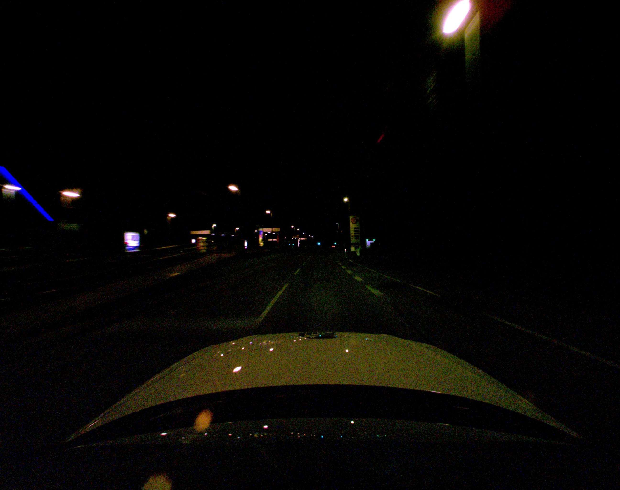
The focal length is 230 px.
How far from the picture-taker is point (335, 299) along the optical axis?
6.32m

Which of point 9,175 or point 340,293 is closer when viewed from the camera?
point 340,293

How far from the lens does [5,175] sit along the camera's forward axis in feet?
91.2

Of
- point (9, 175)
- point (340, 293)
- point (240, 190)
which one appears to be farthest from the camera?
point (9, 175)

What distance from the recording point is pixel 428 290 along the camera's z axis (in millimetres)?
6758

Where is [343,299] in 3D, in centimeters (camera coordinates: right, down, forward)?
(79, 150, 632)

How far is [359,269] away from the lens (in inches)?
551

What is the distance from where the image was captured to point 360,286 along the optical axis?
26.2 ft

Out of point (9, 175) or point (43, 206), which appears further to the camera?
point (43, 206)

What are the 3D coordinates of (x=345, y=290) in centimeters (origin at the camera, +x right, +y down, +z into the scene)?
(102, 148, 743)

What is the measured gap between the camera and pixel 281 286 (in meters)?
8.45

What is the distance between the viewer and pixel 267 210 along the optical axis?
24.6 m

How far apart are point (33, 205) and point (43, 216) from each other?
1.67 m

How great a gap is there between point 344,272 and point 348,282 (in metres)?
3.60

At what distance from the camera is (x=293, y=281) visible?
31.6 ft

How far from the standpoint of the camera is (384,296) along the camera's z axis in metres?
6.49

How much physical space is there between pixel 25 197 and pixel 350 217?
1724 inches

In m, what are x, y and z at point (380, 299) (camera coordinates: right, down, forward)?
(1.75, 1.46, 6.14)

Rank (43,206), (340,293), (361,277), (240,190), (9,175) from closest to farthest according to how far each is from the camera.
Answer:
(340,293) < (361,277) < (240,190) < (9,175) < (43,206)

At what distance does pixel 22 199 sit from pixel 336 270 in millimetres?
41745

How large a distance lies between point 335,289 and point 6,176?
43704 millimetres

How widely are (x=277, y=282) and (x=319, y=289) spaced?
2365 mm
